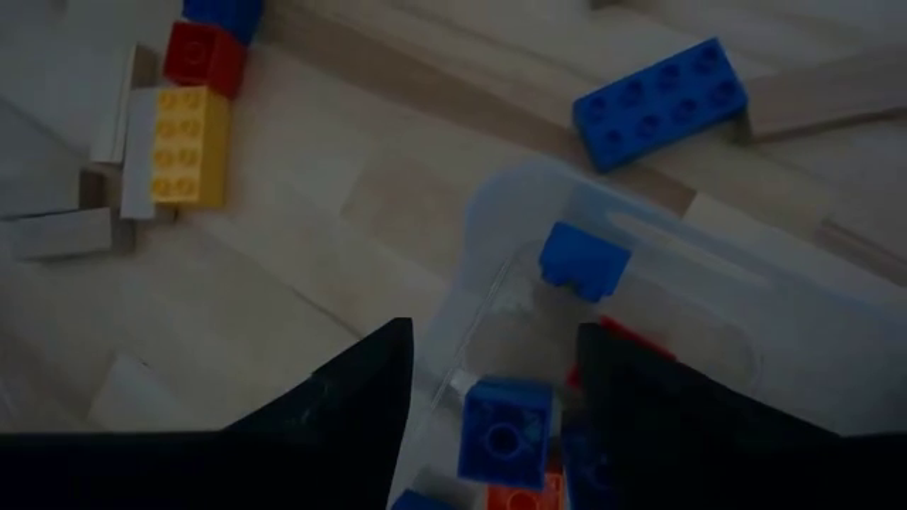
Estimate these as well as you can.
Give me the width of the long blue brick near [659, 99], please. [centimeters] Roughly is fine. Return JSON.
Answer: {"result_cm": 3}
